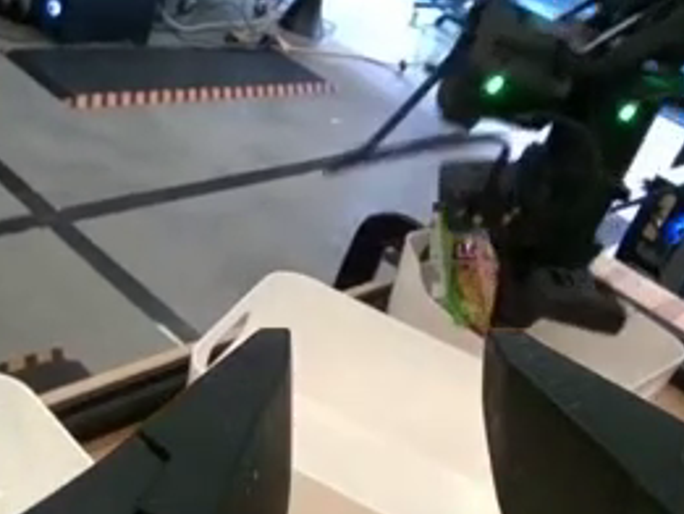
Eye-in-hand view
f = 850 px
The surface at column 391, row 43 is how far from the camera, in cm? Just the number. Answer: 477.6
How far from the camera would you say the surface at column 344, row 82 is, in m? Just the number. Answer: 4.009
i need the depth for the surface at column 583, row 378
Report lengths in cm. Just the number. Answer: 9.1
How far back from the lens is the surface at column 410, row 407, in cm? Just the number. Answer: 53.5
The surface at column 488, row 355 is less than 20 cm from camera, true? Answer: Yes.
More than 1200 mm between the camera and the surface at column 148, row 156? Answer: Yes.
